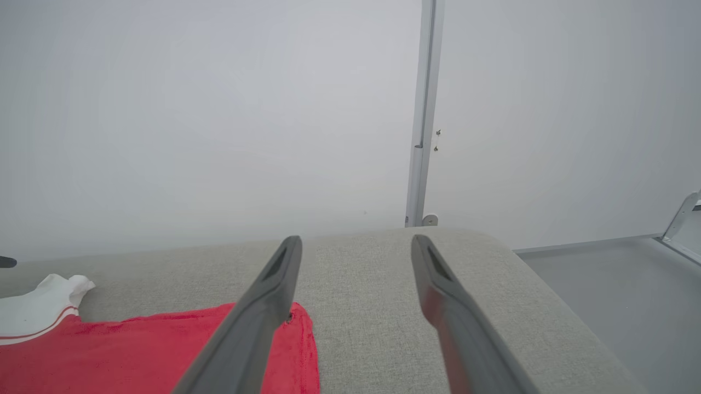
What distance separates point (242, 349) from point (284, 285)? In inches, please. 0.9 inches
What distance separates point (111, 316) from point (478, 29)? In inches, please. 29.5 inches
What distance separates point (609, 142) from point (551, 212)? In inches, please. 9.1 inches
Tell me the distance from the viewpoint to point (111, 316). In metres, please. 0.313 metres
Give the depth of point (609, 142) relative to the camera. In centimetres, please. 68.9 centimetres
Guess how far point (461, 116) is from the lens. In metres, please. 0.602 metres
